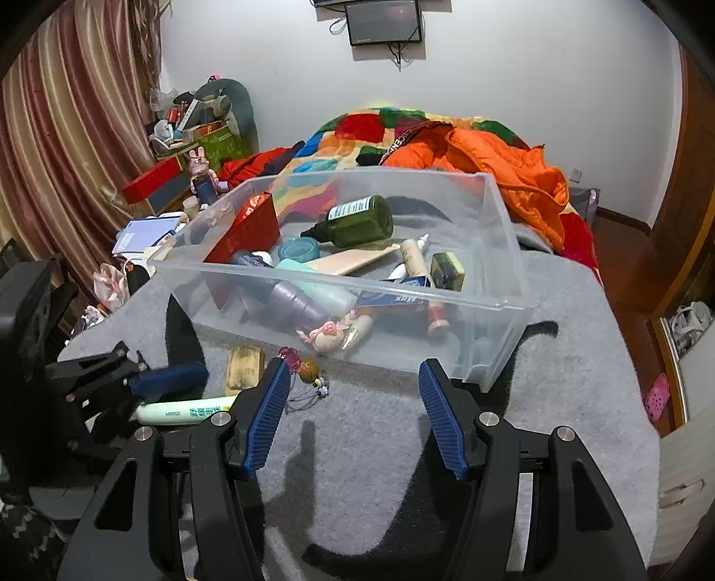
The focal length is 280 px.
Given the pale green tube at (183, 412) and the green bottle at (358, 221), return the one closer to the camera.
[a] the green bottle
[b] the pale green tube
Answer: [b] the pale green tube
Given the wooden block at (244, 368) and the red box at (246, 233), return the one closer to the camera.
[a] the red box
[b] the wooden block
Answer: [b] the wooden block
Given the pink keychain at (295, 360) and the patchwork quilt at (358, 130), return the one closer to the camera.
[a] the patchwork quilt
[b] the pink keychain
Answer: [b] the pink keychain
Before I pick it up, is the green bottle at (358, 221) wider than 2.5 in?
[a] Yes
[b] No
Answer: [b] No
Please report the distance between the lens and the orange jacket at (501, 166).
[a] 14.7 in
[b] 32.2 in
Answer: [a] 14.7 in
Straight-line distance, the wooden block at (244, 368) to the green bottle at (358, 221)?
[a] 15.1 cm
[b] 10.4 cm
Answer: [a] 15.1 cm
